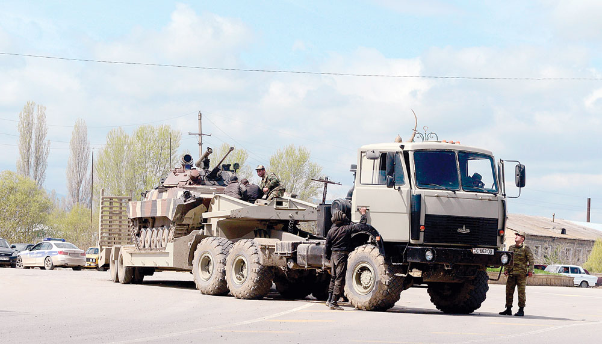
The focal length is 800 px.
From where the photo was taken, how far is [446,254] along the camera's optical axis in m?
14.0

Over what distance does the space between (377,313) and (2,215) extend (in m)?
60.1

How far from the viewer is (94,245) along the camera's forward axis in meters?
65.4

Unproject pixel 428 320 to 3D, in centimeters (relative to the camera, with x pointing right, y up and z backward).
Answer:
(204, -238, -1285)

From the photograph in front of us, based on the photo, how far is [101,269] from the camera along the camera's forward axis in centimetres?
3562

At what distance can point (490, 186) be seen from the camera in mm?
14750

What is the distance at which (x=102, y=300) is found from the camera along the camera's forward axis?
16031mm

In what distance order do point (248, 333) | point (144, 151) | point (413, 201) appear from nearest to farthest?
point (248, 333)
point (413, 201)
point (144, 151)

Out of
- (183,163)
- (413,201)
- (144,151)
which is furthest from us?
(144,151)

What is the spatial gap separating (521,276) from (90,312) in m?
8.24

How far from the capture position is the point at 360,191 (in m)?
14.7

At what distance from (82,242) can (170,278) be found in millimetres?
40204

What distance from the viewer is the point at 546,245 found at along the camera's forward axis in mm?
62531

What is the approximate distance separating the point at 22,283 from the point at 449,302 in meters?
12.0

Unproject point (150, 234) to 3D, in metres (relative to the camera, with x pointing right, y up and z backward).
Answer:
(-4.35, -1.80, -23.17)

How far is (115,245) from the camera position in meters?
25.5

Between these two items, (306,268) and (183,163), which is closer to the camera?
(306,268)

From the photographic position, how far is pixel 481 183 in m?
14.7

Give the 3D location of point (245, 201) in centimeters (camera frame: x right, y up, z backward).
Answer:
(-130, -70, -1880)

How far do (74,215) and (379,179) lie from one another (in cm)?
6055

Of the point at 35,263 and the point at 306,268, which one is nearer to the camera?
the point at 306,268

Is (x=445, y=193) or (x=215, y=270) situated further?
(x=215, y=270)

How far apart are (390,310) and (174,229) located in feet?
25.1
